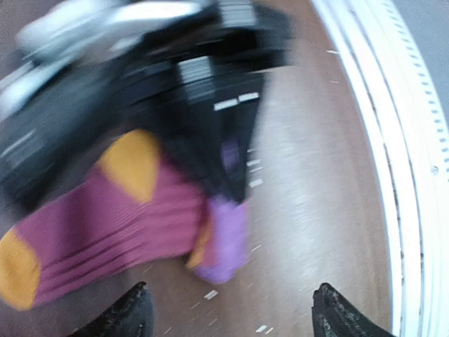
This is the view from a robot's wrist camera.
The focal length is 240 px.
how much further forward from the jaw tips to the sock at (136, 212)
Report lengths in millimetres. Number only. 65
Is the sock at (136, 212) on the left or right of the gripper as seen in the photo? left
